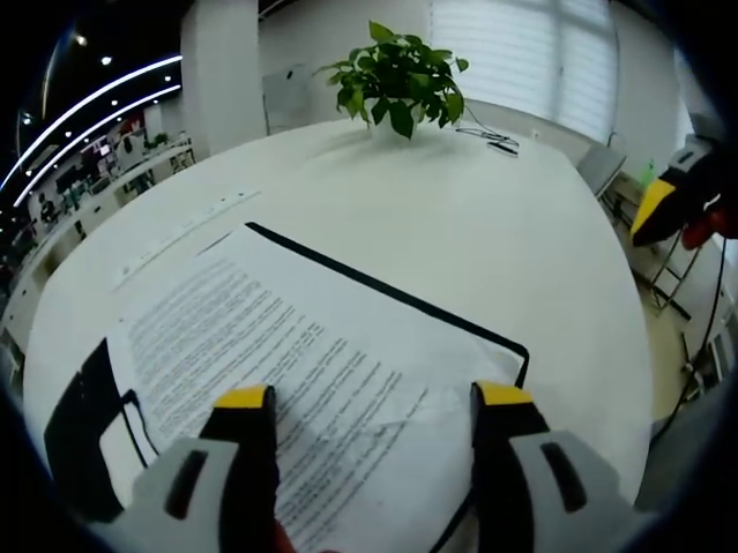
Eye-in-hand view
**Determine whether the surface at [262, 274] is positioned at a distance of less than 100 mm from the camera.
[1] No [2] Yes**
[1] No

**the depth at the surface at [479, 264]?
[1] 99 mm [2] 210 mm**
[2] 210 mm

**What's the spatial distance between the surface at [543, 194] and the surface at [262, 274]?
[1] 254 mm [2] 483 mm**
[2] 483 mm

